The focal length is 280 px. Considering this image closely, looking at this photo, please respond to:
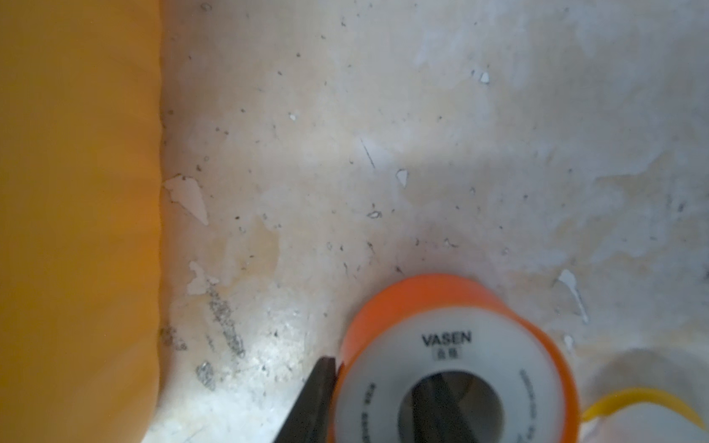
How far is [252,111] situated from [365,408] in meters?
0.093

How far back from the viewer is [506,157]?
97mm

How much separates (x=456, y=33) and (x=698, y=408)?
0.156m

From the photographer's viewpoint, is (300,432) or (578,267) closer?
(300,432)

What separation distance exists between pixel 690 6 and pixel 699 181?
2.22 inches

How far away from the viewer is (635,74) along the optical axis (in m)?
0.093

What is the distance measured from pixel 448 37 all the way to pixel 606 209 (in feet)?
0.261

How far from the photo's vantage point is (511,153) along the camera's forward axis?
97mm

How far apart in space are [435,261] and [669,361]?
0.303 ft

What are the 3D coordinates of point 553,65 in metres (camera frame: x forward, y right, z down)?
(0.094, 0.069, -0.050)

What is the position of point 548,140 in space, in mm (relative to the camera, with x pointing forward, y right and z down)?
(96, 68, -26)

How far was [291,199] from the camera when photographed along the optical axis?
4.02 inches

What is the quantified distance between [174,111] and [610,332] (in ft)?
0.567

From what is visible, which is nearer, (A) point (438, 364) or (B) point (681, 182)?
(A) point (438, 364)

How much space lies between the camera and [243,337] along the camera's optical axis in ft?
0.352

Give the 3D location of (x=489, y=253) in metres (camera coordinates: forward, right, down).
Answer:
(0.101, 0.049, 0.010)

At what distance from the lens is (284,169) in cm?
10.1

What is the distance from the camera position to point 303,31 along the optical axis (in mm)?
97

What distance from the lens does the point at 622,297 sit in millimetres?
100

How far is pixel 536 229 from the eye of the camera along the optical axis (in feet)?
0.326

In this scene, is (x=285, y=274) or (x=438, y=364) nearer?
(x=438, y=364)
